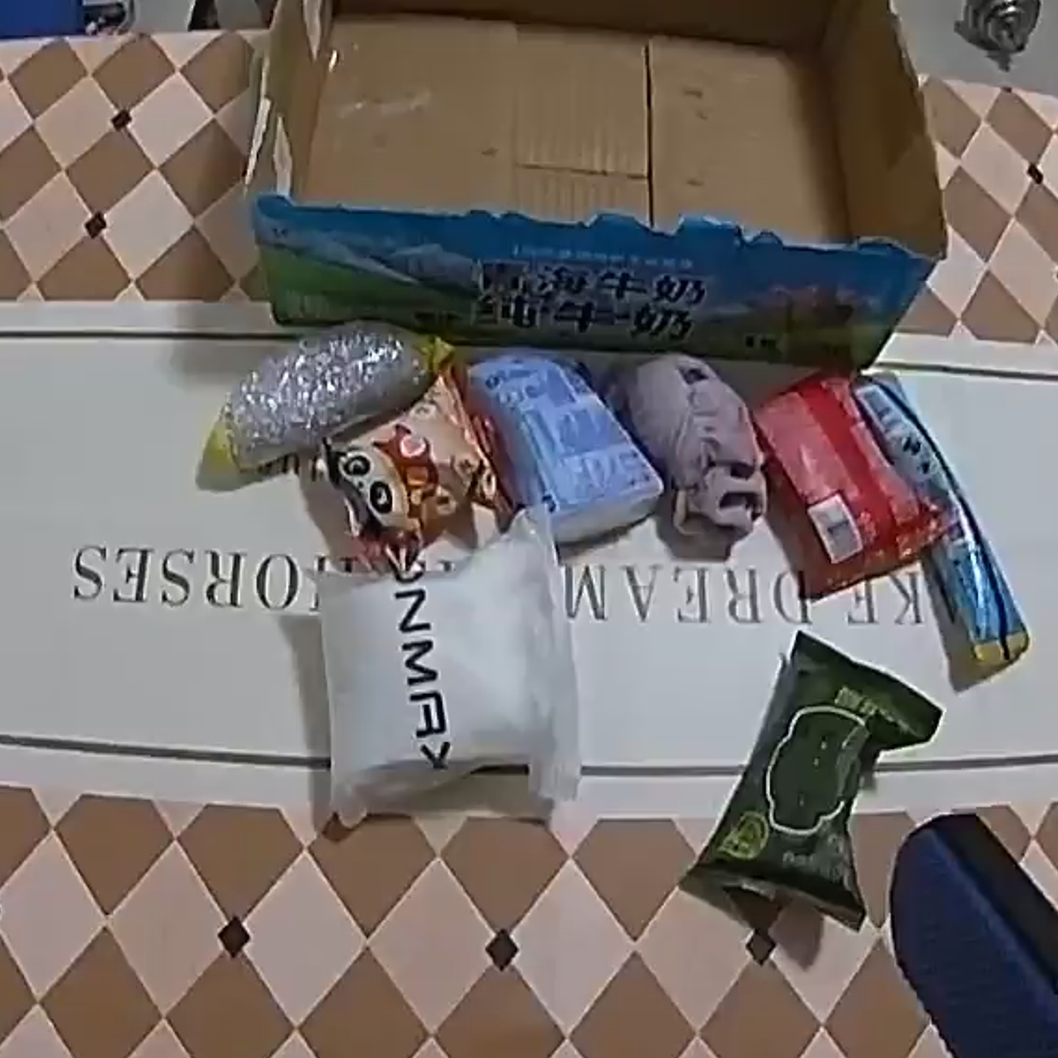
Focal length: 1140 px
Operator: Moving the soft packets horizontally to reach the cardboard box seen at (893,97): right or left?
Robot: Right.
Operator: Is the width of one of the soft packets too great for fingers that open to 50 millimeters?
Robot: Yes.
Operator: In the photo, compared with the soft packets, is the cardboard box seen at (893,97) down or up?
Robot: Up.
